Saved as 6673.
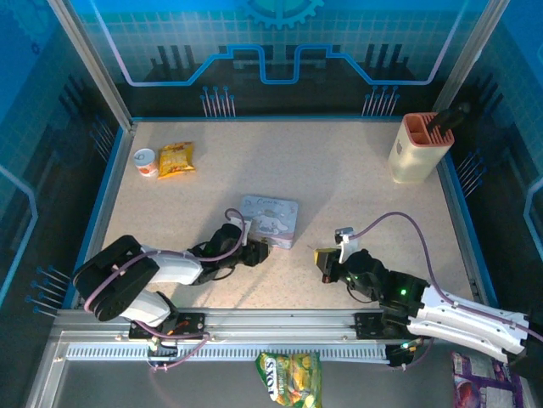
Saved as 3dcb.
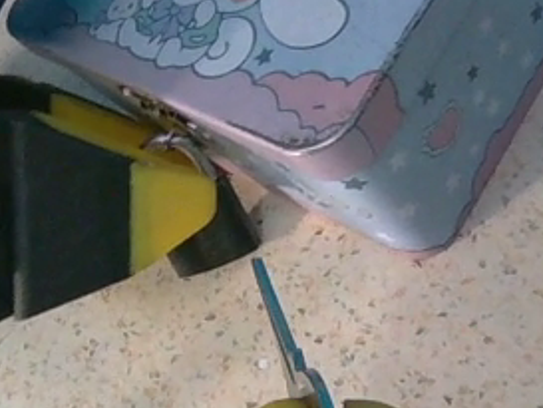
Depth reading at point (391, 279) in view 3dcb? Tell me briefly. Its depth is about 24.4 cm.
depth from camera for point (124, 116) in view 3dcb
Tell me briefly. It's 29.1 cm away.
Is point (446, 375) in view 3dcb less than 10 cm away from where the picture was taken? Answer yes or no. no
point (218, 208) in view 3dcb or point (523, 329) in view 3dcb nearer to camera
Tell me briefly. Should be point (523, 329) in view 3dcb.
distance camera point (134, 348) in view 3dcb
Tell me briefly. I'd estimate 28.9 cm.
